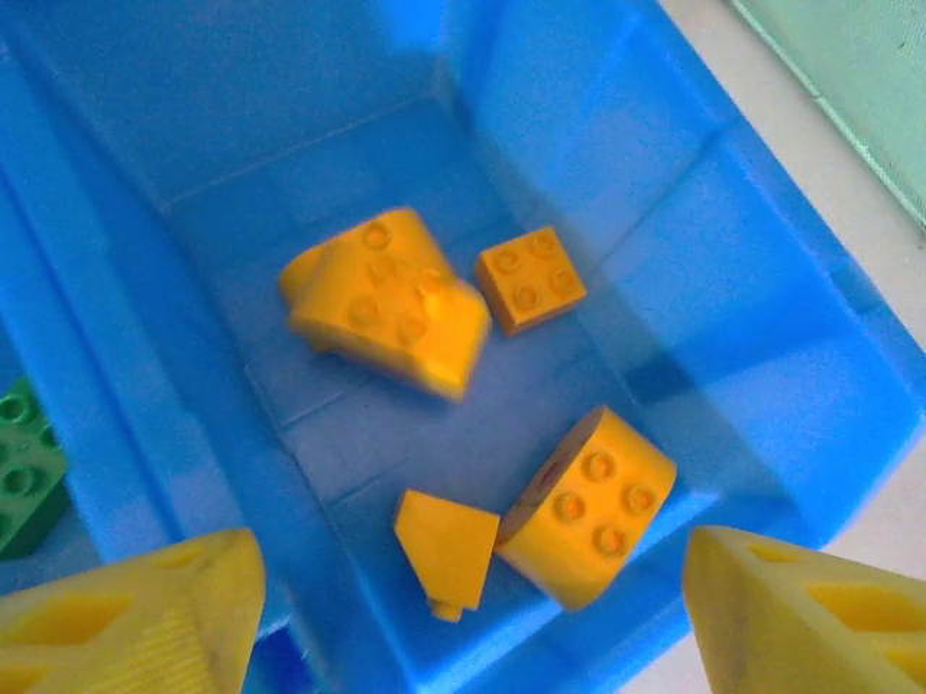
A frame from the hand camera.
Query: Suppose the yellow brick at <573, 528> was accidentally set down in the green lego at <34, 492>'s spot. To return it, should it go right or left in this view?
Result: right
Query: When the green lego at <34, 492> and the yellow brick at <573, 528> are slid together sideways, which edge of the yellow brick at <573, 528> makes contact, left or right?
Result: left
